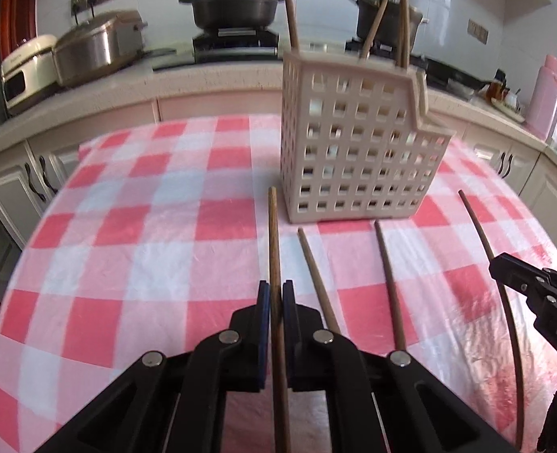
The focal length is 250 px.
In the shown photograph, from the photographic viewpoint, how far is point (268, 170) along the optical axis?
0.977ft

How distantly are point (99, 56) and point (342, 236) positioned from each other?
29.04 inches

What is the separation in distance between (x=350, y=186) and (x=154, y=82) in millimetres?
371

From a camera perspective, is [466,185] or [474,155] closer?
[466,185]

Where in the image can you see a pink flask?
(547, 91)

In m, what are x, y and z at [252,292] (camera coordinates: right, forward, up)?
(-0.019, 0.181, -0.050)

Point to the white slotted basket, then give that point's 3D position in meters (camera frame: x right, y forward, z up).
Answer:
(358, 156), at (0.063, 0.184, 0.055)

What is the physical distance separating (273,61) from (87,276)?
471 millimetres

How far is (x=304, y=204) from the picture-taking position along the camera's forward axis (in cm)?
21.5

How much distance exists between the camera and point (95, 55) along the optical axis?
406 millimetres

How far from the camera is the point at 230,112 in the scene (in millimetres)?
419

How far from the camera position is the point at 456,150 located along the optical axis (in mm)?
415

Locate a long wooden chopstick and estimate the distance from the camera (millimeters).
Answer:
(272,225), 166 millimeters

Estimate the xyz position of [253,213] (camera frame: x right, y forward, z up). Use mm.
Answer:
(-24, 241, 13)

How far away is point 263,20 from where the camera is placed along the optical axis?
0.478 meters

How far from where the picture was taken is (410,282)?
0.625ft

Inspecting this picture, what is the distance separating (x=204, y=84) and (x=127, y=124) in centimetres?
18.1

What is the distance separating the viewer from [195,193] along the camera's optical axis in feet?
0.854

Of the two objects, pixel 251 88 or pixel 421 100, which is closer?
pixel 421 100

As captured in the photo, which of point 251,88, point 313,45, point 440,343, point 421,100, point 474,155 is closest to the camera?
point 440,343
